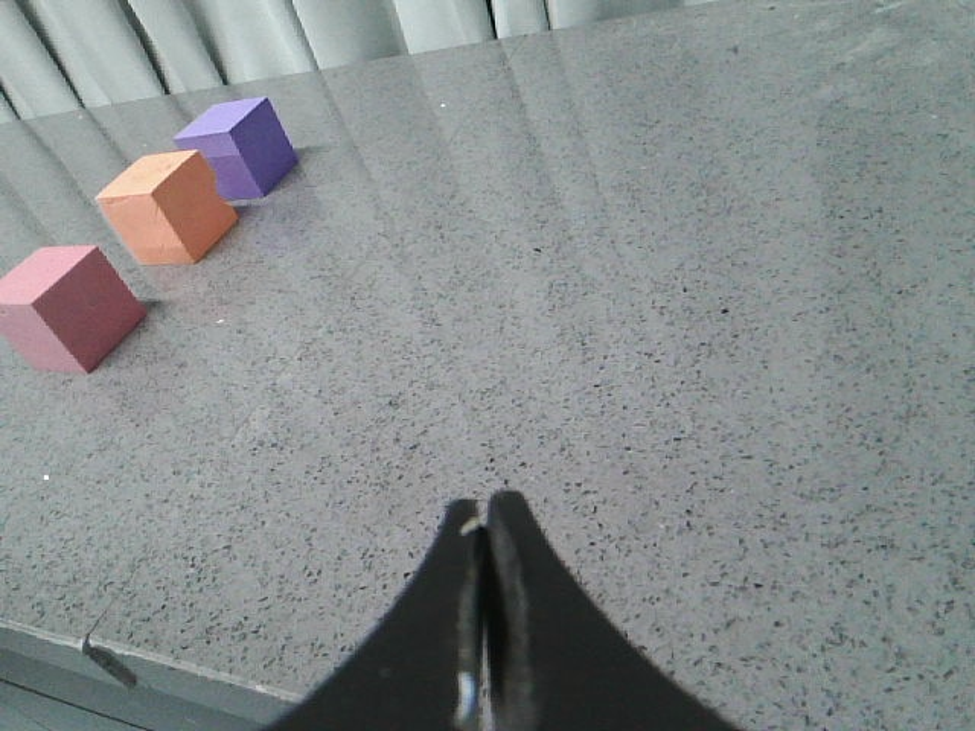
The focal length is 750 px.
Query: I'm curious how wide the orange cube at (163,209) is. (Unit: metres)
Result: 0.082m.
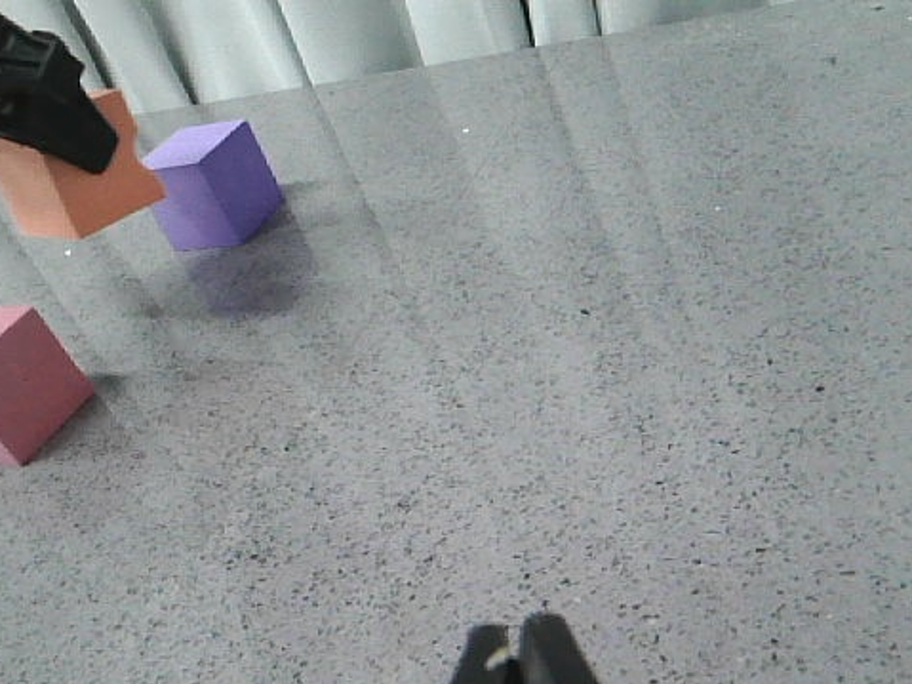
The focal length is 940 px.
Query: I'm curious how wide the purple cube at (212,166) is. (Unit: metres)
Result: 0.081m.
